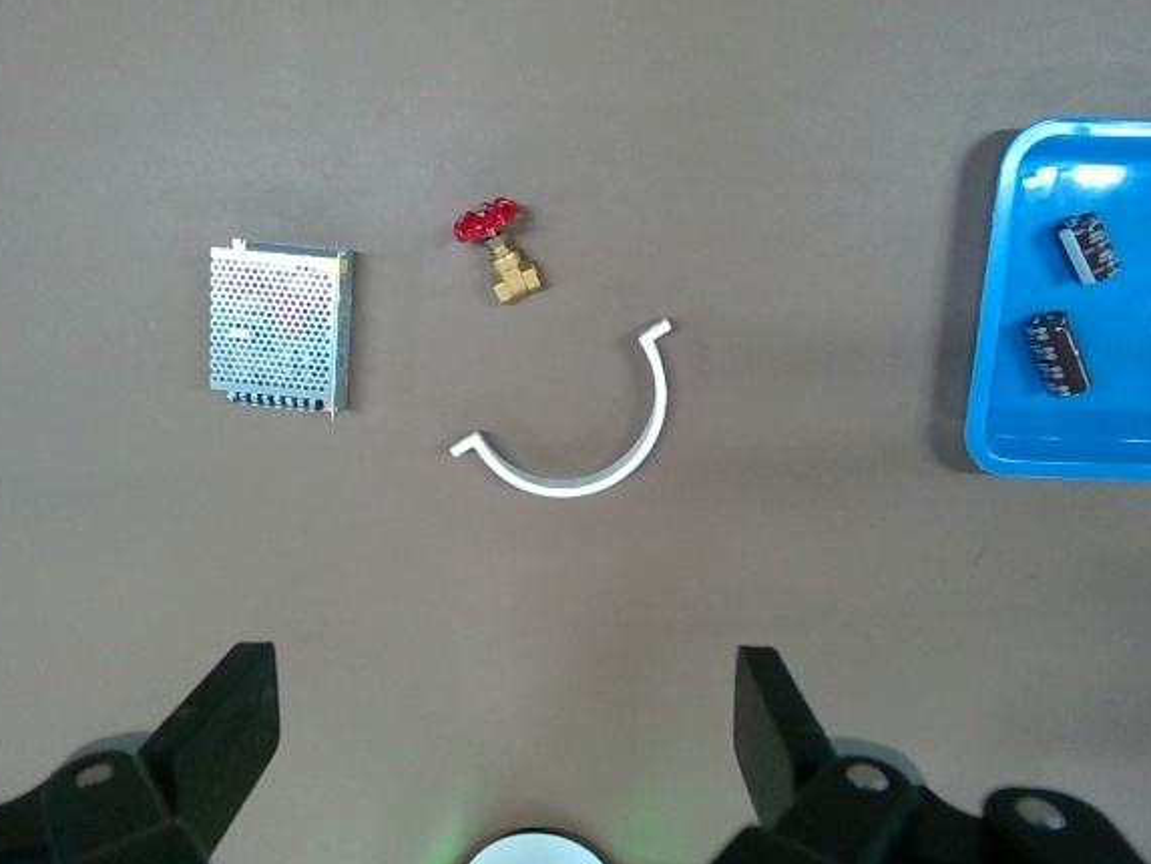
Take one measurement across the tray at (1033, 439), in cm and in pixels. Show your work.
True size ≈ 26.7 cm
Edges: (1076, 119), (1076, 479)
Size in the image = 479 - 119 = 360 px
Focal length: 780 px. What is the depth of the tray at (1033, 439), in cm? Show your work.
Distance from the camera = focal length · true size / size in the image = 780 · 26.7 / 360 = 57.9 cm
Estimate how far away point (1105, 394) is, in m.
0.61
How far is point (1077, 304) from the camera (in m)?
0.60
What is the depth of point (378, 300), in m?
0.62
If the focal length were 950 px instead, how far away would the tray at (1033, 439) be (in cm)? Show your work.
Distance from the camera = focal length · true size / size in the image = 950 · 26.7 / 360 = 70.5 cm
